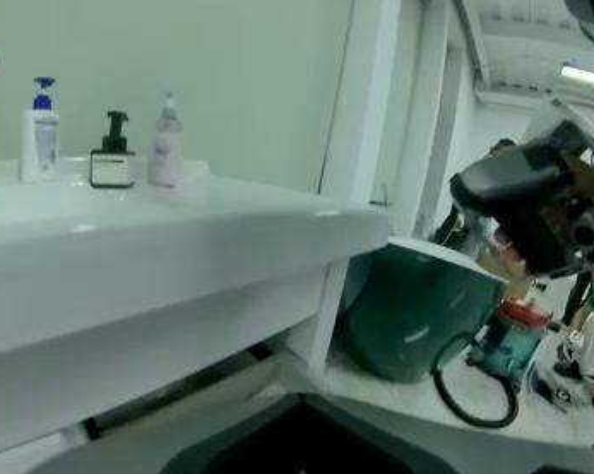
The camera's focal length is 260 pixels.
Seen from the camera, point (425, 389) lies at a depth of 37.6 in.
The range from the camera to point (447, 315) is 28.1 in.
In this image, the depth of point (463, 48) is roughly 86.9 in.
In camera coordinates, point (497, 319) has a depth of 41.6 in.
